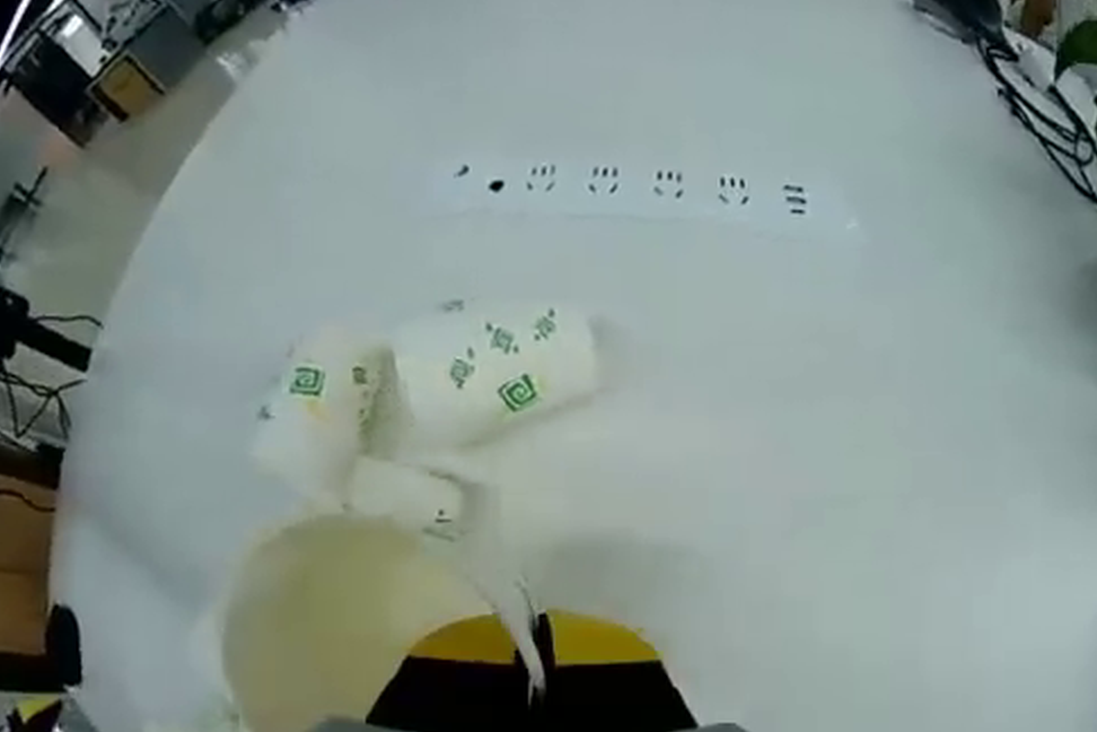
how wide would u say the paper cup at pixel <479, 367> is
5.3 cm
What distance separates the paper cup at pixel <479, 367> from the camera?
19.5 cm
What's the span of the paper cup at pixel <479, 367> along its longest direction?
8.4 cm
